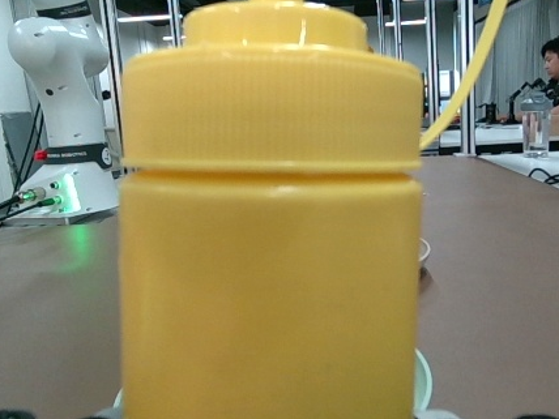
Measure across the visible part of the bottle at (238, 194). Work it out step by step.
True size ≈ 5.4 cm
Edges: (120, 194), (421, 194)
Size in the image = 421 − 120 = 301 px
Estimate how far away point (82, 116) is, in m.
1.018
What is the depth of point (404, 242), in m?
0.091
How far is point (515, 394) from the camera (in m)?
0.335
